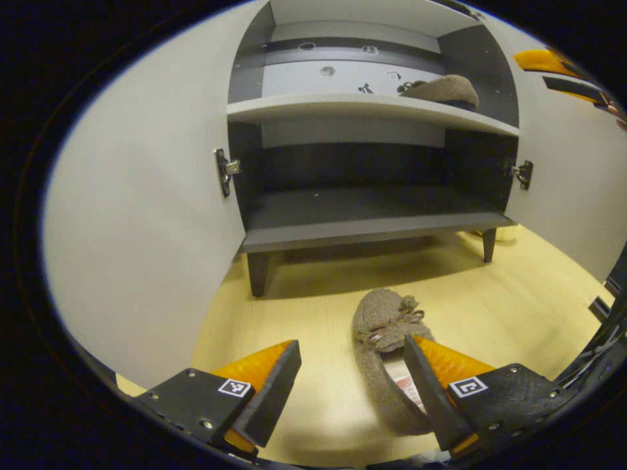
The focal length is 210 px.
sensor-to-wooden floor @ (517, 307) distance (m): 0.213
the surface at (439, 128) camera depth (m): 0.441
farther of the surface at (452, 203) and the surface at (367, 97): surface at (452, 203)
